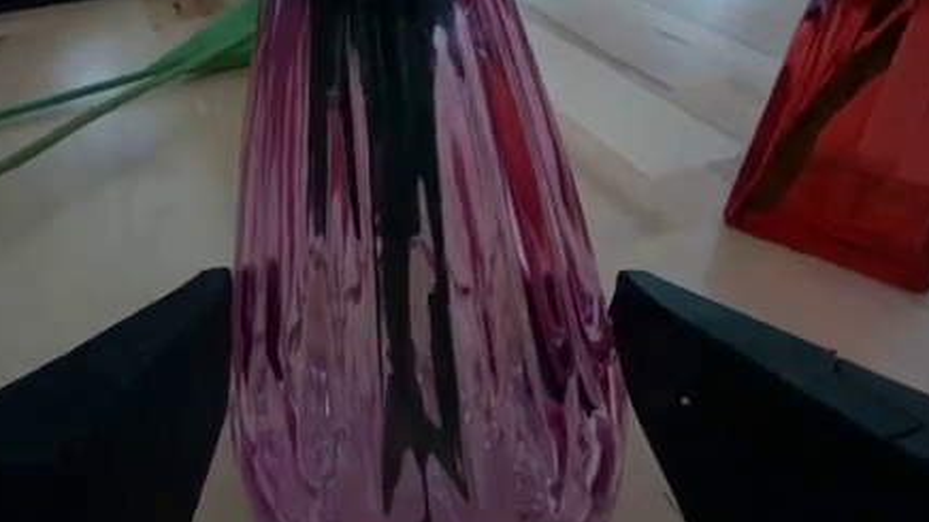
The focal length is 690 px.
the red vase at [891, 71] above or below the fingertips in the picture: above
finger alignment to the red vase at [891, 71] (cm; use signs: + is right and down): 11.5, -2.3
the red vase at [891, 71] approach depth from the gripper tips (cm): 6.7
